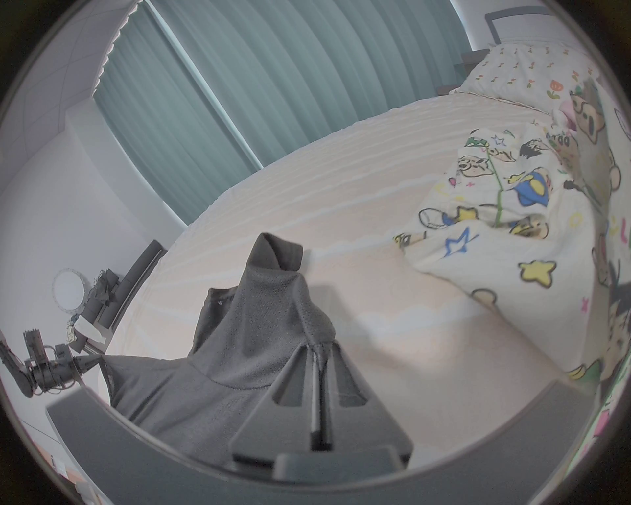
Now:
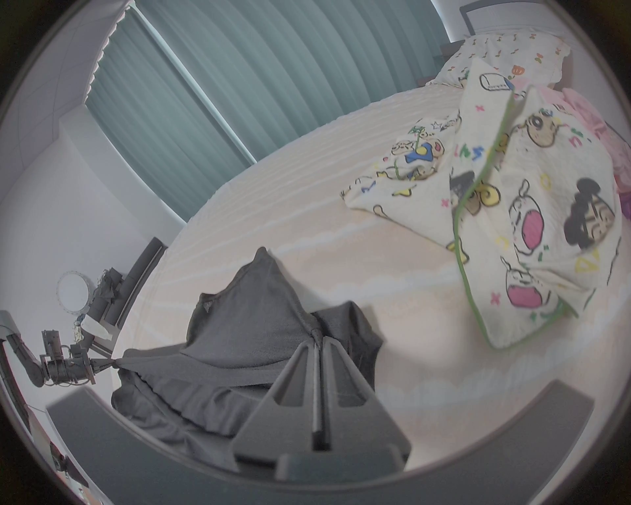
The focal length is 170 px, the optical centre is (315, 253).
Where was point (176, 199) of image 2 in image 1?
[179, 202]
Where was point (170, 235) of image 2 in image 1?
[170, 238]
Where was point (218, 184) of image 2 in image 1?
[222, 189]
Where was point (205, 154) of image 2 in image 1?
[210, 156]
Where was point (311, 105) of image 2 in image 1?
[324, 109]
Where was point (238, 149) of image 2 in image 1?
[245, 153]
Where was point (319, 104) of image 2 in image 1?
[333, 108]
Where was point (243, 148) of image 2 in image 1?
[250, 152]
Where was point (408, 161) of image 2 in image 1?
[524, 202]
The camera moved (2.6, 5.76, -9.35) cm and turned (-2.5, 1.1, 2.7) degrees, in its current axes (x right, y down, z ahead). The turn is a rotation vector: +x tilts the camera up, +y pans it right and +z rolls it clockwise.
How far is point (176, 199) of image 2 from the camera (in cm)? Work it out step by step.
Same point in image 1: (179, 202)
Lens distortion: too large to triangulate
Estimated depth ~ 177.2 cm
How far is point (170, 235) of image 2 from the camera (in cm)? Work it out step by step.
Same point in image 1: (170, 238)
Lens distortion: too large to triangulate
Estimated depth ~ 188.0 cm
